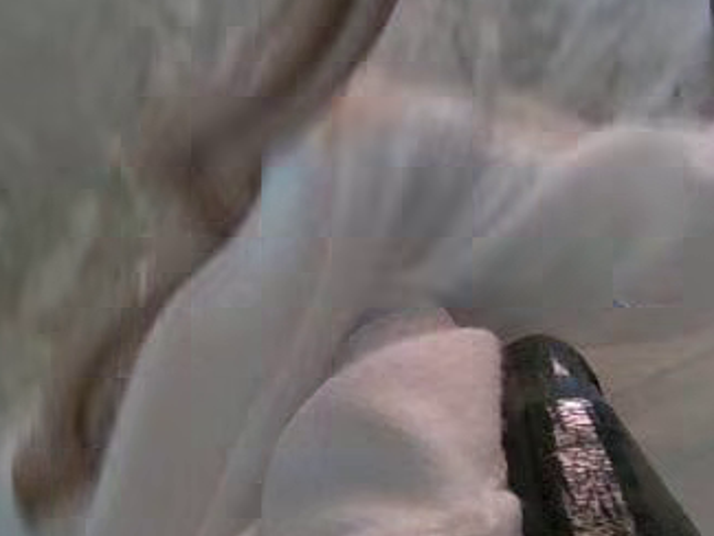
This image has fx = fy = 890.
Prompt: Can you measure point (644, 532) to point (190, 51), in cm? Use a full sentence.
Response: Between point (644, 532) and point (190, 51), the distance is 122.5 cm.

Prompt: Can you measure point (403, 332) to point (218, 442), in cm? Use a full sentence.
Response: Between point (403, 332) and point (218, 442), the distance is 2.2 cm.

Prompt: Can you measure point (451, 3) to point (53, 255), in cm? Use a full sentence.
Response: Between point (451, 3) and point (53, 255), the distance is 58.3 cm.

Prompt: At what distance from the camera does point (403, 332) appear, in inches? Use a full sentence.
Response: From the lens, point (403, 332) is about 3.7 in away.

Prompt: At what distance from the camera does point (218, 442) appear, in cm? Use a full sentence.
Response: The camera is separated from point (218, 442) by 8.5 cm.

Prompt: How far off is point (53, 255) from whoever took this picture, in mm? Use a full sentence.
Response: Point (53, 255) lies at roughly 1073 mm from the camera.

